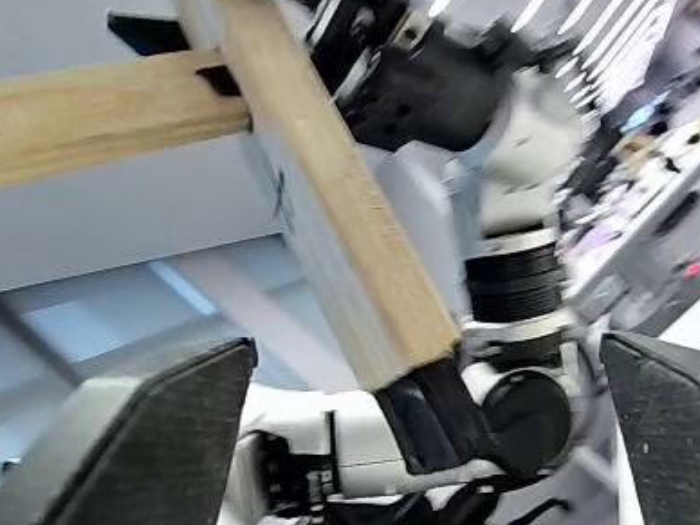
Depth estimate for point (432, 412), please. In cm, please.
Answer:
About 19.5 cm.
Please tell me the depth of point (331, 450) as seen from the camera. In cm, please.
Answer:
Point (331, 450) sits about 34.4 cm away.
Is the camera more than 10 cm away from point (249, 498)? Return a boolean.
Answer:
true
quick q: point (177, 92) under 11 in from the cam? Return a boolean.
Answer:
true
